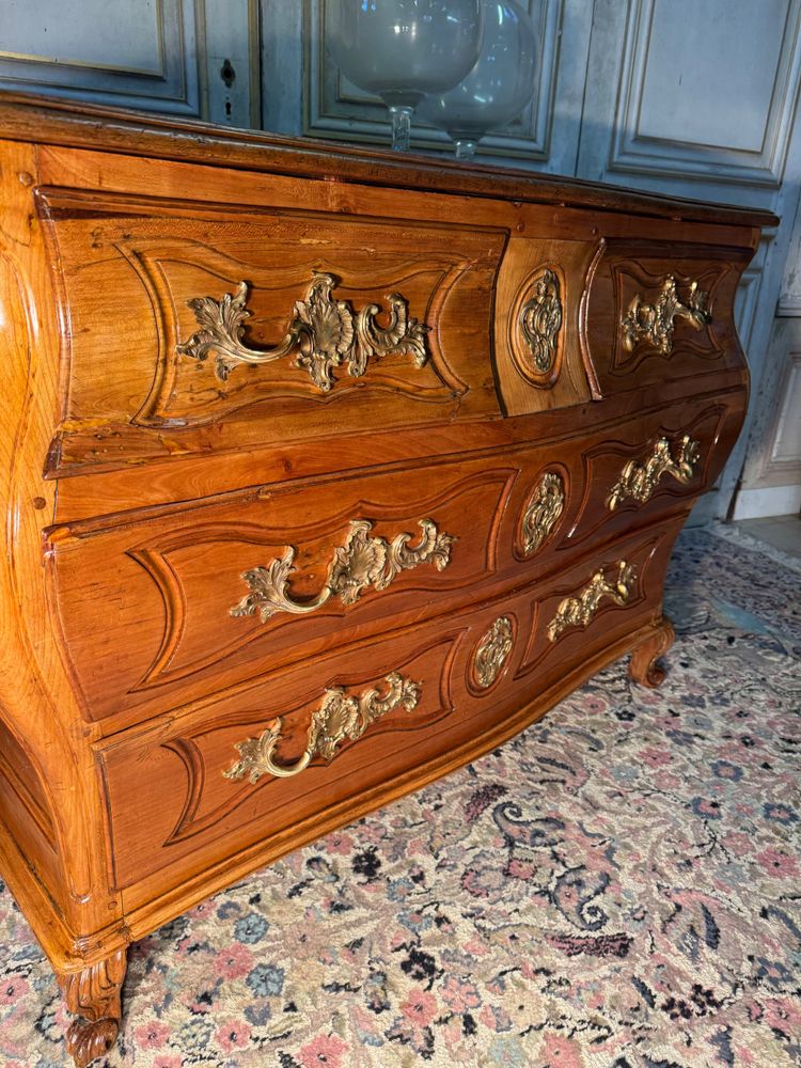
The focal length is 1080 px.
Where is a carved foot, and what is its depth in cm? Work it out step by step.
Pixel: (652, 654)
Edges: (640, 684), (666, 619)
Apparent size = √((666 − 640)² + (684 − 619)²) = 70 px
True size ≈ 14.1 cm
Depth = focal length × true size / apparent size = 1080 × 14.1 / 70 = 217.5 cm
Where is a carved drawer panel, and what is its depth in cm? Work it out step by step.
Pixel: (354, 554)
Edges: (65, 640), (733, 432)
Apparent size = √((733 − 65)² + (640 − 432)²) = 700 px
True size ≈ 83.2 cm
Depth = focal length × true size / apparent size = 1080 × 83.2 / 700 = 128.4 cm
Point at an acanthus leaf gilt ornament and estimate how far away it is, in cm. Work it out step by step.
Pixel: (307, 333)
Edges: (176, 346), (424, 335)
Apparent size = √((424 − 176)² + (346 − 335)²) = 248 px
True size ≈ 27.0 cm
Depth = focal length × true size / apparent size = 1080 × 27.0 / 248 = 117.6 cm
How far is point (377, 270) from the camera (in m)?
1.215
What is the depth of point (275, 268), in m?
1.130
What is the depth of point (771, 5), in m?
2.707
